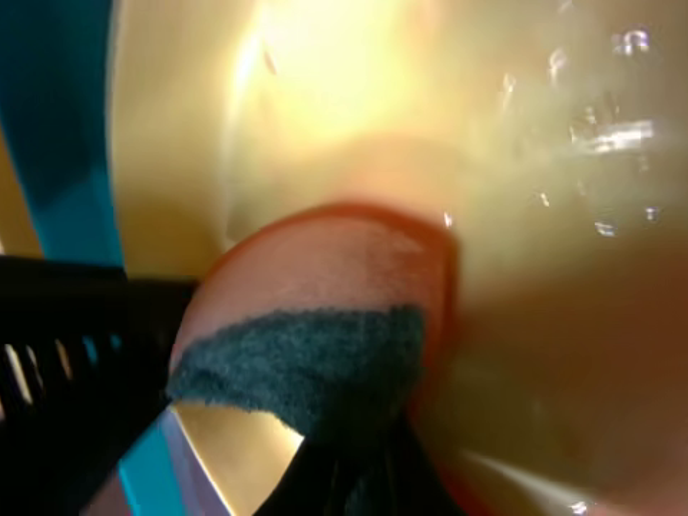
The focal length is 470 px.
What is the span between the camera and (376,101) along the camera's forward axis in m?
0.076

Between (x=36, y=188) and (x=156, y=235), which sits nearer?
(x=156, y=235)

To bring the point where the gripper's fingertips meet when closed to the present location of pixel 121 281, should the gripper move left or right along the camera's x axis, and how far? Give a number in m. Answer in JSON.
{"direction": "left", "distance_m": 0.045}

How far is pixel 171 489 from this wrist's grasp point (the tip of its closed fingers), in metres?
0.134

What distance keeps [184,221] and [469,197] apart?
66 millimetres

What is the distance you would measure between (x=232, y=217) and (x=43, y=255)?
8.0cm

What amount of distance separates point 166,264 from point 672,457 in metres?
0.105

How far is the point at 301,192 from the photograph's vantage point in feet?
0.300

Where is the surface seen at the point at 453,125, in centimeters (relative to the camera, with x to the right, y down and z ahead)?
(1.7, -2.1, 7.1)

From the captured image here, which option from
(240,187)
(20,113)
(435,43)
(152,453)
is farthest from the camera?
(152,453)

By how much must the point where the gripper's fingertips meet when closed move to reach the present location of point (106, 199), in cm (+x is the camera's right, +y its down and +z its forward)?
(-7.2, -5.1, 4.2)

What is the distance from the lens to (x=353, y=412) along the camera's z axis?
3.00 inches

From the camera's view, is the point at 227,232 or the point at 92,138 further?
the point at 92,138

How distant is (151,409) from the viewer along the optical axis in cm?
9.9

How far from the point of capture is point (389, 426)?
0.079 metres

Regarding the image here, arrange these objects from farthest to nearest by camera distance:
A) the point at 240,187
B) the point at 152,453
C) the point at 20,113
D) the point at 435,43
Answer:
1. the point at 152,453
2. the point at 20,113
3. the point at 240,187
4. the point at 435,43

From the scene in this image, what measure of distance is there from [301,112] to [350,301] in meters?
0.036

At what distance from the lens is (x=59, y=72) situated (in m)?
0.123

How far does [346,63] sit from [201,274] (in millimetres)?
60

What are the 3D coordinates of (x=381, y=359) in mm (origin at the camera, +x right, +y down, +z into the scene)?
(6, 17, 77)

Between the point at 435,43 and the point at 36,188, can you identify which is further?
the point at 36,188

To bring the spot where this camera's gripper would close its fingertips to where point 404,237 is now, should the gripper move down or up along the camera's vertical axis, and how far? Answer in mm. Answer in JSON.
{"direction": "up", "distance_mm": 38}

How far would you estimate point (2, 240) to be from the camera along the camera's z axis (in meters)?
0.145

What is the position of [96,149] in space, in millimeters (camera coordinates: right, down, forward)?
(-68, -30, 130)

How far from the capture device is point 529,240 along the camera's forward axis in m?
0.069

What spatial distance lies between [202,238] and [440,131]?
2.47 inches

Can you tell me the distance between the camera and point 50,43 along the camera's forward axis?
120 millimetres
